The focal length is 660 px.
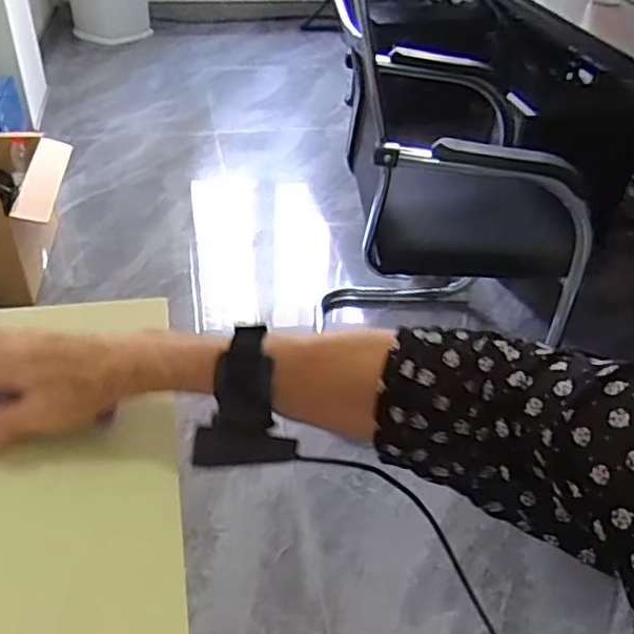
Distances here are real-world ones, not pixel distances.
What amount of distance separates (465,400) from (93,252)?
186.8 cm

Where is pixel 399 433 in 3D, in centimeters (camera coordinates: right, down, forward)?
(5.0, 7.3, 40.4)

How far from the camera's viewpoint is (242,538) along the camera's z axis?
1196mm

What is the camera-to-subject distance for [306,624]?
110.1cm

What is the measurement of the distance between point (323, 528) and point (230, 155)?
1.712 m

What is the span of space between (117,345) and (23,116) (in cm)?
227.1

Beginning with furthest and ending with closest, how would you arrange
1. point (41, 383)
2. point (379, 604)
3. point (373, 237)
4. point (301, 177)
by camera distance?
point (301, 177), point (373, 237), point (379, 604), point (41, 383)

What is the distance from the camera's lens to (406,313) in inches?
72.14

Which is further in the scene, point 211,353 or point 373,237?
point 373,237

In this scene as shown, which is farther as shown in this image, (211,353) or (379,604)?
(379,604)

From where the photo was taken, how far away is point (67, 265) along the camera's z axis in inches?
80.51

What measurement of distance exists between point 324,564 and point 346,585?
0.055 meters

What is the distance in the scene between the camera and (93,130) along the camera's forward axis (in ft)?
8.892

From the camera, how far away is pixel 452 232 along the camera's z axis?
129.4 cm

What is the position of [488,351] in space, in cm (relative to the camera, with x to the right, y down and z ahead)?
(10.0, 2.1, 39.0)

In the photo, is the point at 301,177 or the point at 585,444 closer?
the point at 585,444

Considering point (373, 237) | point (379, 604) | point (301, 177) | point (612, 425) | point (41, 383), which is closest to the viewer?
point (612, 425)

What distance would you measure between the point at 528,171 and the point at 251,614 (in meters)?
0.882

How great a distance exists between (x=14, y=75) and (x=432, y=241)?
192.6cm

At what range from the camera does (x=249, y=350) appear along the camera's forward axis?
0.418 m

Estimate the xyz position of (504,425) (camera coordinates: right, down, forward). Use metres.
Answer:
(0.102, 0.060, 0.359)

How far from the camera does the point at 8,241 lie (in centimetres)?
179.3

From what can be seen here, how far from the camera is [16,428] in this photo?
414mm
